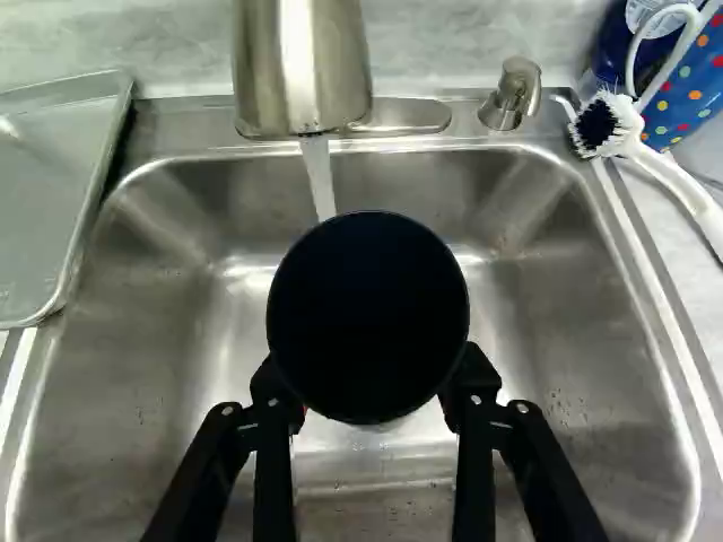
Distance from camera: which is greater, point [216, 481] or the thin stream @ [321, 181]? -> Between point [216, 481] and the thin stream @ [321, 181], the more distant from the lens is the thin stream @ [321, 181].
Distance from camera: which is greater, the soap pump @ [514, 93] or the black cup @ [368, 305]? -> Between the soap pump @ [514, 93] and the black cup @ [368, 305], the more distant from the lens is the soap pump.
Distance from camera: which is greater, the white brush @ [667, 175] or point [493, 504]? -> Between the white brush @ [667, 175] and point [493, 504], the more distant from the lens is the white brush @ [667, 175].
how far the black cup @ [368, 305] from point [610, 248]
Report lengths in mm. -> Taking depth into account, the black cup @ [368, 305] and point [610, 248] are 277 mm apart.
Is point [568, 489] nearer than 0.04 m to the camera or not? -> no
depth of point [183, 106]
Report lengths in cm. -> The distance between the lens and point [183, 106] is 33.9 cm.
